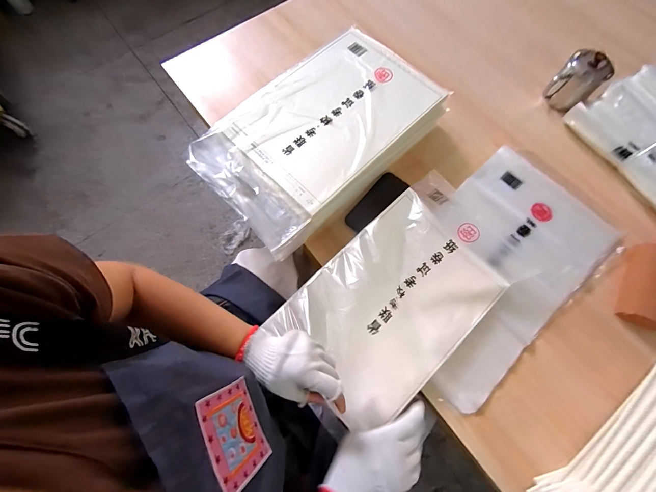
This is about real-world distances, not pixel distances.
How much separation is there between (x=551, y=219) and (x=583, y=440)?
15.37 inches

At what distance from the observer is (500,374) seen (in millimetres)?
531

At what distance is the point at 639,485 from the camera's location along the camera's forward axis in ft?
1.285

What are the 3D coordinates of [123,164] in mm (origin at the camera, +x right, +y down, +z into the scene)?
(-1077, -428, 1633)

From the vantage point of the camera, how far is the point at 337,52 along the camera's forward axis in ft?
2.144

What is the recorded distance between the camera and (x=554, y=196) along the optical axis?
65.1 centimetres

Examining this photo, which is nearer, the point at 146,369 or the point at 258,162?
the point at 146,369

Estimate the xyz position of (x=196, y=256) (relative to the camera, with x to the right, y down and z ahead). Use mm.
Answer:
(-628, 50, 1480)

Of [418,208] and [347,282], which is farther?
[418,208]

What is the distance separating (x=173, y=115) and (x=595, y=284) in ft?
6.651

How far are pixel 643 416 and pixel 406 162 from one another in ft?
1.876

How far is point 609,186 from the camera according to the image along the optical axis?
26.13 inches

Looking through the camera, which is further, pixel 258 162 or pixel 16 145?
pixel 16 145

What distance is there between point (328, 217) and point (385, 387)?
0.323 m

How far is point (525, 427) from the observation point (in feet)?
1.688

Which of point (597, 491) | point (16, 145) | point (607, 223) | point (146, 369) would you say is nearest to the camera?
point (146, 369)

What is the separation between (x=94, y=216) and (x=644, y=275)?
2.014 metres

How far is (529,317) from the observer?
55.7 cm

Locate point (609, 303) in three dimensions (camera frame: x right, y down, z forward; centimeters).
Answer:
(51.9, 10.6, 57.1)

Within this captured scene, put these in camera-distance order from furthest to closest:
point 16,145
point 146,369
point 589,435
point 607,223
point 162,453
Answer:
point 16,145 > point 607,223 > point 589,435 > point 146,369 > point 162,453

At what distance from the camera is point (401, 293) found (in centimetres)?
54.2

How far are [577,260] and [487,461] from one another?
39.9 cm

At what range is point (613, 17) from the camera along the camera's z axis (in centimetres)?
82.4
